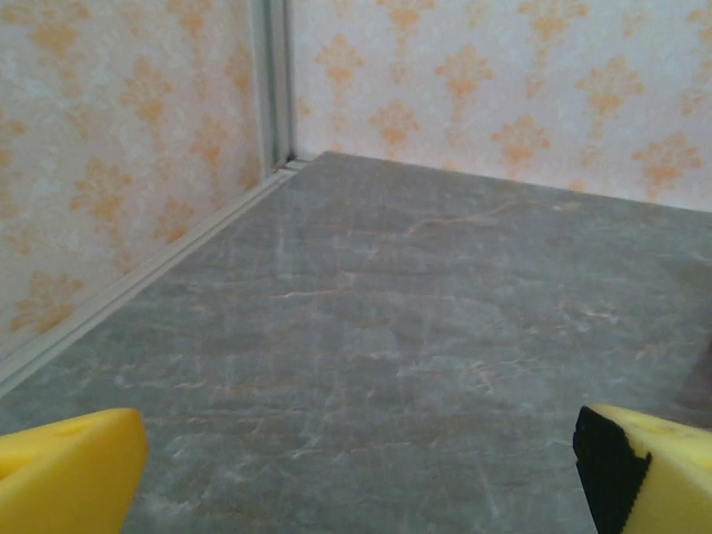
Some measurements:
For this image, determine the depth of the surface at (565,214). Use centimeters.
About 40.8 centimeters.
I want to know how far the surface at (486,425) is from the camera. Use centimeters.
About 21.2 centimeters.
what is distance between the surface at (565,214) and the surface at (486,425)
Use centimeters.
About 27.0 centimeters.
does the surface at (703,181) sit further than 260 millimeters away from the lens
Yes.
